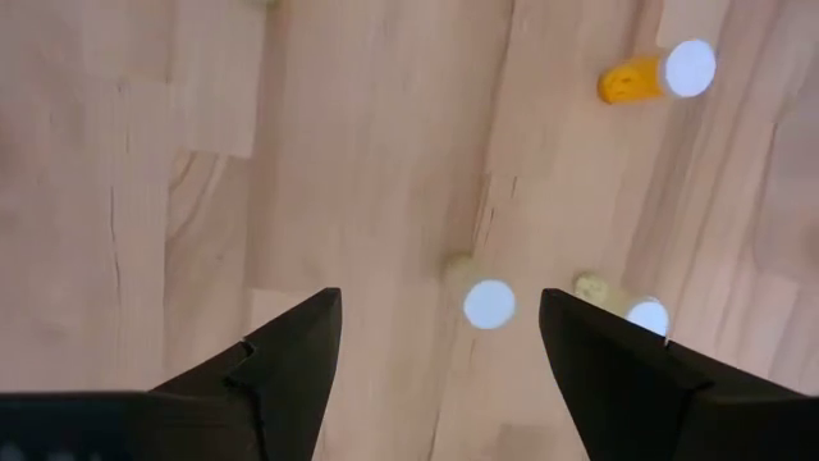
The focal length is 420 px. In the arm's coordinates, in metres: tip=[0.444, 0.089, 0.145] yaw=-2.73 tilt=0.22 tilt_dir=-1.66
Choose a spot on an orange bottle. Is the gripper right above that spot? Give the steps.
Orange bottle: pixel (655, 74)
Where the gripper would land: (401, 223)
Gap right in the picture ≈ 0.125 m
Gap up in the picture ≈ 0.081 m
Picture right, in the arm's axes = (cos(yaw), sin(yaw)) = (cos(-2.73), sin(-2.73)) = (-0.916, -0.400)
Picture up, in the arm's axes = (-sin(yaw), cos(yaw)) = (0.400, -0.916)
Move = gap right × picture right + gap up × picture up = 0.125 × (-0.916, -0.400) + 0.081 × (0.400, -0.916) = (-0.082, -0.124) m
Target = tip + move = (0.444, 0.089) + (-0.082, -0.124) = (0.362, -0.035) m
Distance to move = √((-0.082)² + (-0.124)²) = 0.149 m
Lined up (within 0.02 m)? 0.149 ≥ 0.02, so no
